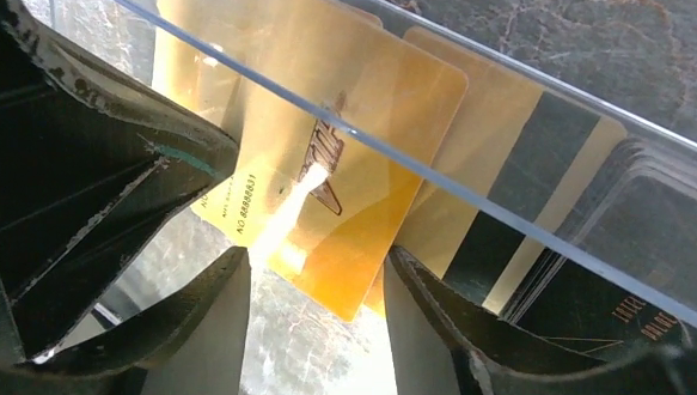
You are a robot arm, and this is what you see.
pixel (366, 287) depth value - 16 centimeters
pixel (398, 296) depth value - 12 centimeters
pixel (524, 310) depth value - 12 centimeters
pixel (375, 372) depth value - 19 centimeters
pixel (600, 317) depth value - 11 centimeters
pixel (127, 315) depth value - 27 centimeters
